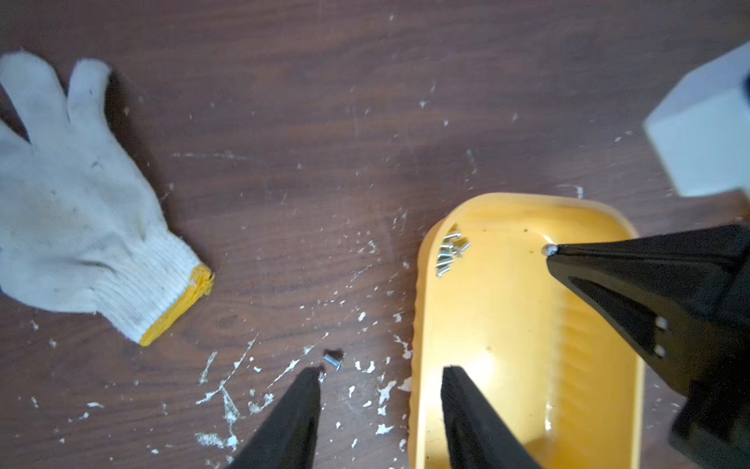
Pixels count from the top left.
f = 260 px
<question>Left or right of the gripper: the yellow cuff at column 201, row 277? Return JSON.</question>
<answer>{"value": "left"}</answer>
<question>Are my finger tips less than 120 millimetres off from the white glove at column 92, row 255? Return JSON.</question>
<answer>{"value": false}</answer>
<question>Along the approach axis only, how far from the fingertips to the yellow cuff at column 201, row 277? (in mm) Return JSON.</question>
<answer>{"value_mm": 100}</answer>
